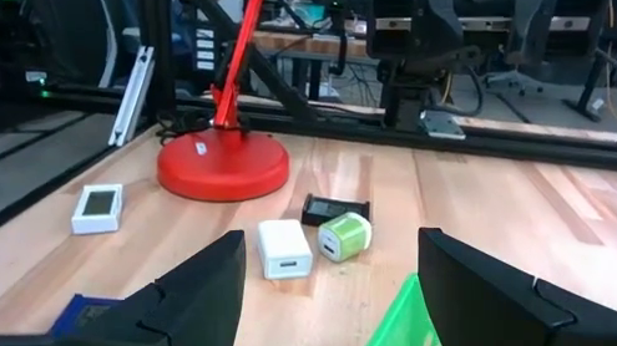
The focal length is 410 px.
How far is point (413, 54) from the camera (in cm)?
35.7
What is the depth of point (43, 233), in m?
0.34
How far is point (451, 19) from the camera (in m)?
0.31
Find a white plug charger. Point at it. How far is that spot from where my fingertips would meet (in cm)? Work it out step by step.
Where the fingertips would meet: pixel (341, 250), depth: about 10.9 cm
White plug charger: pixel (286, 254), depth: about 30.3 cm
Ahead = object depth - fingertip depth = 30.3 - 10.9 = 19.4 cm
Right of the fingertips: about -2.3 cm
Down from the fingertips: about 3.6 cm
Distance = sqrt(ahead^2 + right^2 + down^2) = sqrt(19.4^2 + (-2.3)^2 + 3.6^2) = 19.9 cm
